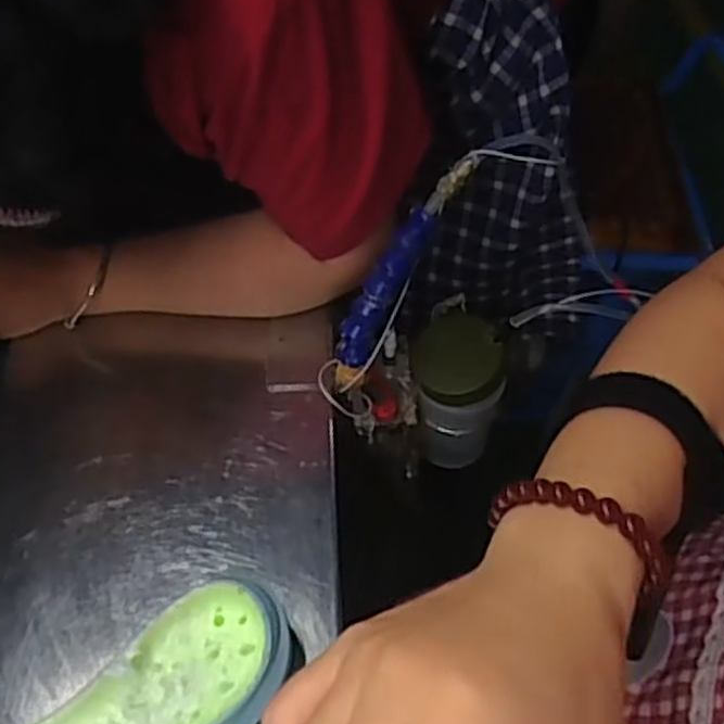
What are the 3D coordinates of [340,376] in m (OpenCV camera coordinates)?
(-0.016, 0.009, 0.599)

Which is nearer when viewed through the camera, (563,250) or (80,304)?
(80,304)

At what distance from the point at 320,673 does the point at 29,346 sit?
472mm

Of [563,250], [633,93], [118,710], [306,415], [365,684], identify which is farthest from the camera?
[633,93]

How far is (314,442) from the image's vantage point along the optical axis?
57.2 cm

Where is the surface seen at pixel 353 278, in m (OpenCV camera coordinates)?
(-0.006, -0.062, 0.588)

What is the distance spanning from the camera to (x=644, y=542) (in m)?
0.251

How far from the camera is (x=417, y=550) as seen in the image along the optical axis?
74.7 cm

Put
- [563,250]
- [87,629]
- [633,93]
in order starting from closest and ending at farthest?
[87,629] → [563,250] → [633,93]

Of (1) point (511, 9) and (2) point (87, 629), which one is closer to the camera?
(2) point (87, 629)

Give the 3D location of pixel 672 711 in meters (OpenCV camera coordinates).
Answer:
(0.132, 0.147, 0.354)

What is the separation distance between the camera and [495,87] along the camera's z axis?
719mm

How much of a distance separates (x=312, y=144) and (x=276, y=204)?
5.6 centimetres

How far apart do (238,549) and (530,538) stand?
0.998 ft

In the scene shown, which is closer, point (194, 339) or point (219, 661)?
point (219, 661)

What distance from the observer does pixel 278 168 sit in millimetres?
512

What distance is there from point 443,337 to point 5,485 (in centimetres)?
33.6

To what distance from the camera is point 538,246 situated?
94.2cm

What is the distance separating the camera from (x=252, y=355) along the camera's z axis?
646 mm

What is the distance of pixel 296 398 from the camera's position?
590mm

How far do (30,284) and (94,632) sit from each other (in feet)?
0.787

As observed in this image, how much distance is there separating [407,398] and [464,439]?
6.3 centimetres

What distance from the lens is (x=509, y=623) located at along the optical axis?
22.0 cm
